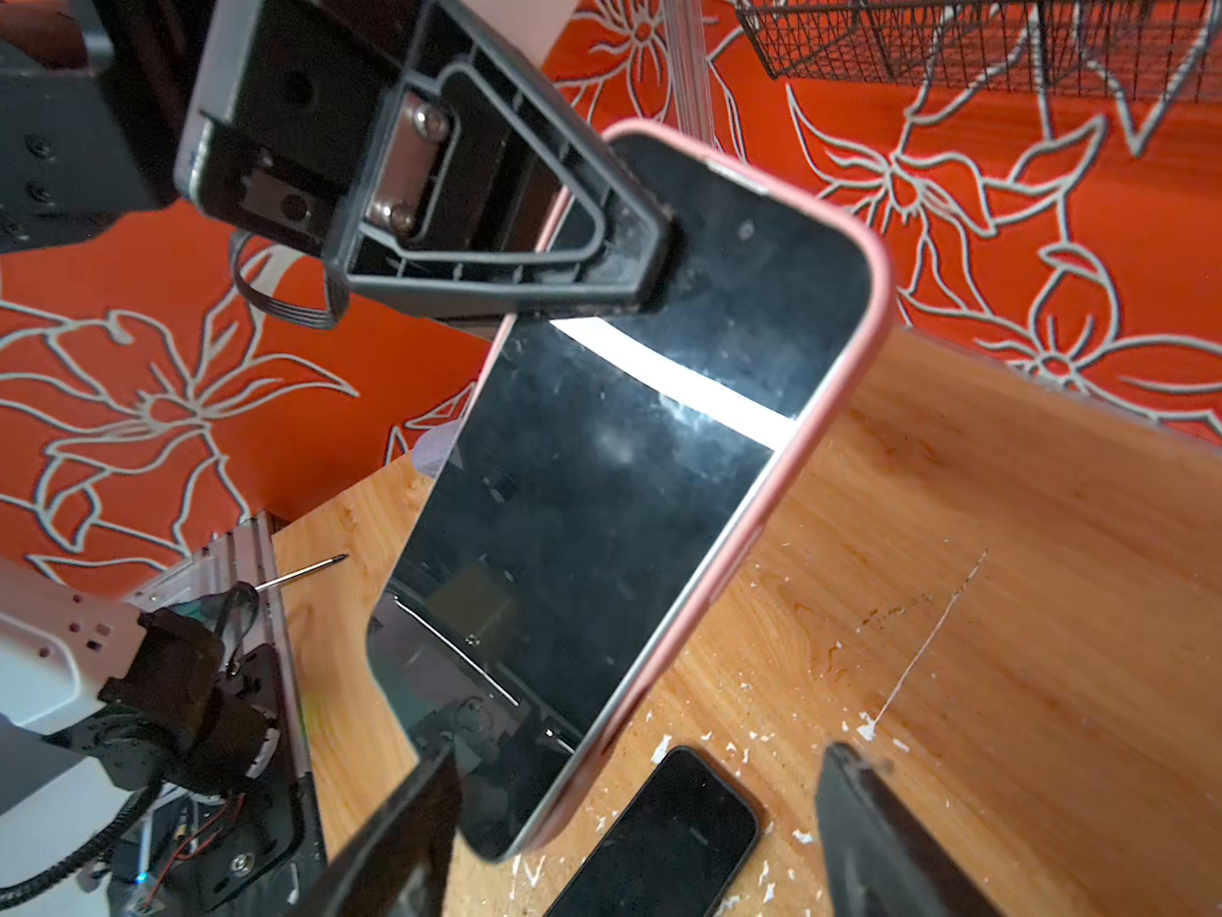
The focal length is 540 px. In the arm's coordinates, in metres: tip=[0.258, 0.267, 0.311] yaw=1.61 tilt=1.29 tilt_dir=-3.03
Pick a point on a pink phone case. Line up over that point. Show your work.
Pink phone case: pixel (804, 430)
Where the gripper would land: below the picture
Error right in the picture ≈ 0.037 m
Error up in the picture ≈ 0.036 m
Picture right, in the arm's axes = (cos(yaw), sin(yaw)) = (cos(1.61), sin(1.61)) = (-0.039, 0.999)
Picture up, in the arm's axes = (-sin(yaw), cos(yaw)) = (-0.999, -0.039)
Move = error right · picture right + error up · picture up = 0.037 · (-0.039, 0.999) + 0.036 · (-0.999, -0.039) = (-0.037, 0.036) m
Goal = tip + move = (0.258, 0.267) + (-0.037, 0.036) = (0.221, 0.303) m
Distance to move = √((-0.037)² + 0.036²) = 0.052 m
Lined up before the move (within 0.02 m)? 0.052 ≥ 0.02, so no
